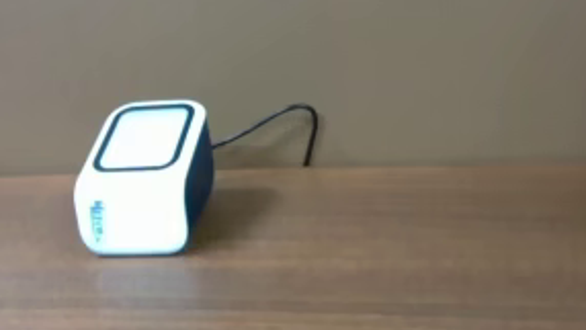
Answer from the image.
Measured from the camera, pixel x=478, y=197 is 54.8 cm away.
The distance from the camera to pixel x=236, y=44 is 62.1 cm.
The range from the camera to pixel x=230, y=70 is 63.3 cm.
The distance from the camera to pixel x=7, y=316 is 47.8 cm.
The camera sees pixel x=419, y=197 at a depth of 56.2 cm.
